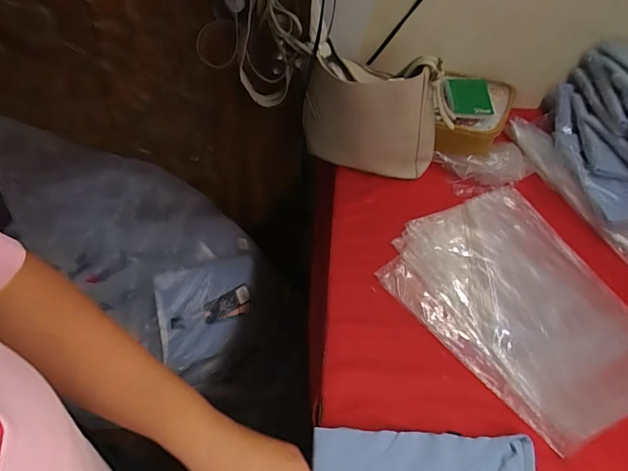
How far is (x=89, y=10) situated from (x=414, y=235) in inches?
27.02

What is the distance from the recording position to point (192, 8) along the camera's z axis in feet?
2.543

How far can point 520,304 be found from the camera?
65.5cm

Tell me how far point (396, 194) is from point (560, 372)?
1.279 feet

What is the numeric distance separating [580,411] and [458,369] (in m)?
0.153

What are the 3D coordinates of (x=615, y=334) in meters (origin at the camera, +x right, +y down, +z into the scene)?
(0.439, 0.144, 0.626)

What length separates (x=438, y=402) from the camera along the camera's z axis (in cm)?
55.1

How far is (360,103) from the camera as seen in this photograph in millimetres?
718

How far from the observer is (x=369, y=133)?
0.762m

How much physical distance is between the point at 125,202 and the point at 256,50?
1.391 ft

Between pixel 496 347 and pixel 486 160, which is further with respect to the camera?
pixel 486 160

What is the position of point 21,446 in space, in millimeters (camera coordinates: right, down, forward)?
(-141, 101, 207)

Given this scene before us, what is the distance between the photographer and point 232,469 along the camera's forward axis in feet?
1.128

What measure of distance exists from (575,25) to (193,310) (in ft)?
3.111

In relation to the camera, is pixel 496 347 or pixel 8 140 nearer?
pixel 496 347

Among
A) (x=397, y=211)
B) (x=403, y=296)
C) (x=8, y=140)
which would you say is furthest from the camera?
(x=8, y=140)

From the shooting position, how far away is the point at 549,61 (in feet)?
2.928

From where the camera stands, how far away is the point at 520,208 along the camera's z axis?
77.0cm

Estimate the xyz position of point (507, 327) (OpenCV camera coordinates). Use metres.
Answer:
(0.283, 0.135, 0.629)

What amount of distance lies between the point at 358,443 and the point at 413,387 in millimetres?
113

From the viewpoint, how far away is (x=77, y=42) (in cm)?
80.2

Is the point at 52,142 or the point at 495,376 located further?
the point at 52,142

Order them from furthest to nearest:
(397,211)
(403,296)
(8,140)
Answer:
(8,140) → (397,211) → (403,296)
